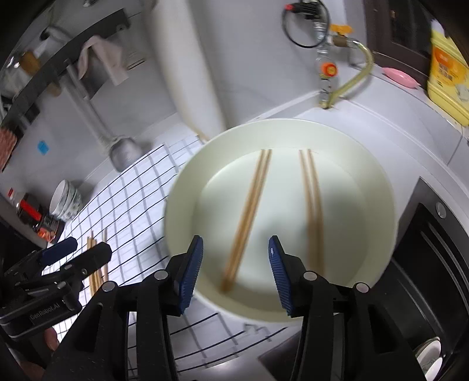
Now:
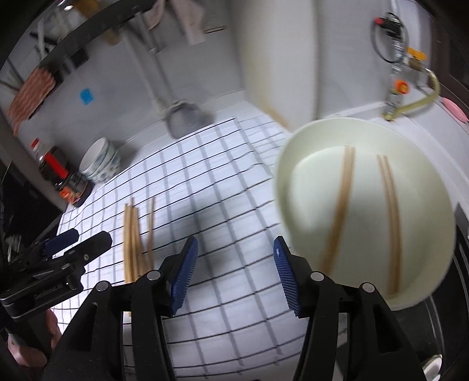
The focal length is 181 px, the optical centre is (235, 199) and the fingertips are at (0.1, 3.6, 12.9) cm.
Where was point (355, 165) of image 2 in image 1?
[269, 168]
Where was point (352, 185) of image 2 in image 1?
[262, 191]
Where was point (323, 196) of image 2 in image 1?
[230, 208]
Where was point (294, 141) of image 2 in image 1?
[195, 160]
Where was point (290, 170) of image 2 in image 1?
[200, 188]
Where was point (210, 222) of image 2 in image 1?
[144, 245]
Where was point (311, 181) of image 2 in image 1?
[221, 196]
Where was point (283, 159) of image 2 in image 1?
[184, 181]
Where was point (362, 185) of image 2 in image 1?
[275, 188]
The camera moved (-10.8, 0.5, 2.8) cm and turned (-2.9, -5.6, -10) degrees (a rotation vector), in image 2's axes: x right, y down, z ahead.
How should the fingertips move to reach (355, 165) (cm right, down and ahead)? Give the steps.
Match in image 1: (269, 168)
Lens distortion: too large to triangulate
Depth by eye: about 24.9 cm
Right of the camera: about 20.1 cm
Down from the camera: about -5.7 cm
Offset = (right, down, depth) - fingertips = (20.1, -5.7, 24.9) - (0.1, 3.6, 12.9) = (20.0, -9.3, 12.0) cm
Between the fingers? no
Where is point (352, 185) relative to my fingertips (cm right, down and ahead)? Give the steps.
Match in image 1: (262, 191)
Lens distortion: too large to triangulate
Depth by eye: about 23.2 cm
Right of the camera: about 17.8 cm
Down from the camera: about -2.1 cm
Offset = (right, down, depth) - fingertips = (17.8, -2.1, 23.2) - (0.1, 3.6, 12.9) = (17.7, -5.7, 10.3) cm
Between the fingers? no
